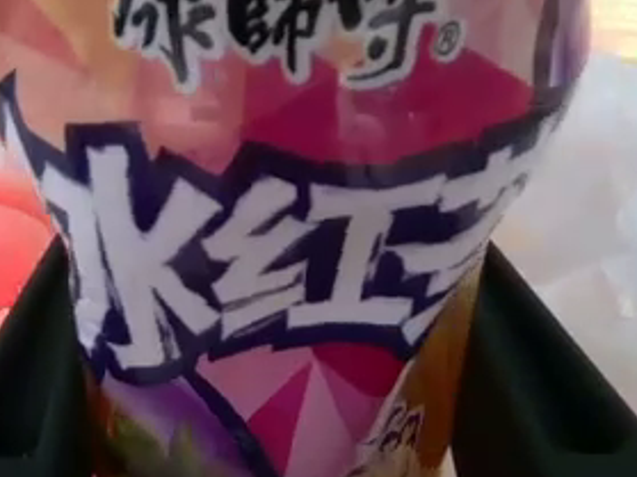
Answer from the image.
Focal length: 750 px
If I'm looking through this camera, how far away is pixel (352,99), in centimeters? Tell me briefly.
Close to 5.6cm.
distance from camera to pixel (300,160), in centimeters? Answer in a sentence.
The depth is 5.7cm.
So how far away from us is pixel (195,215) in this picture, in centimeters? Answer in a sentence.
The depth is 5.9cm.
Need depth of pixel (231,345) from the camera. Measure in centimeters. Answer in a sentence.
The camera is 6.9cm from pixel (231,345).
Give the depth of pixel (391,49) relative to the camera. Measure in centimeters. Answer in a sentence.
The camera is 5.6cm from pixel (391,49).
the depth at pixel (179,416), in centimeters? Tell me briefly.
Maybe 7.5cm.
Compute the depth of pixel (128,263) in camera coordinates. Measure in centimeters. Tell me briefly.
6.3cm from the camera.
